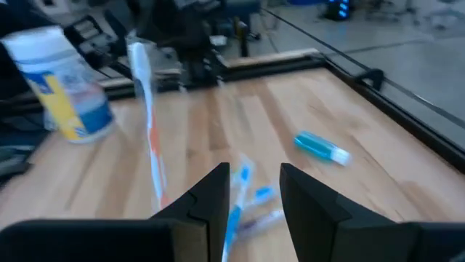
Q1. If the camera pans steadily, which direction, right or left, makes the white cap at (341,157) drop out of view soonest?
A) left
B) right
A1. A)

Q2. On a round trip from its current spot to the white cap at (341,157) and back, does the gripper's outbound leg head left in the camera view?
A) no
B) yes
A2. A)

